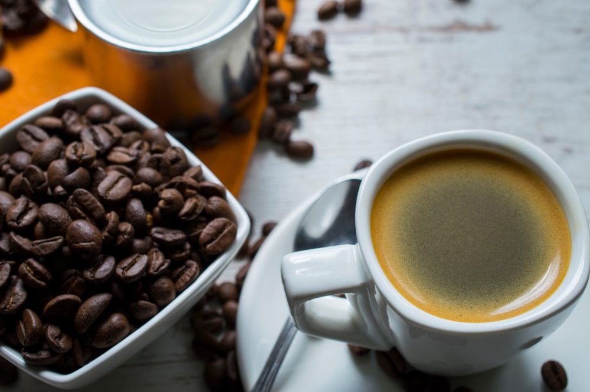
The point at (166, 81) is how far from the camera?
33 centimeters
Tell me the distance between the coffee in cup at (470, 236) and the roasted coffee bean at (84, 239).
11 centimeters
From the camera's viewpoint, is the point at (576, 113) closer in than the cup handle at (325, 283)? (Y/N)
N
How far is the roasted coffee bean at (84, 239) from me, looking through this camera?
27 centimeters
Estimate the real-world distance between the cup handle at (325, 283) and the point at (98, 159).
10 centimeters
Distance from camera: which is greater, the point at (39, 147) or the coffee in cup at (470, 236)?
the point at (39, 147)
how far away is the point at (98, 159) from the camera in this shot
30 centimeters
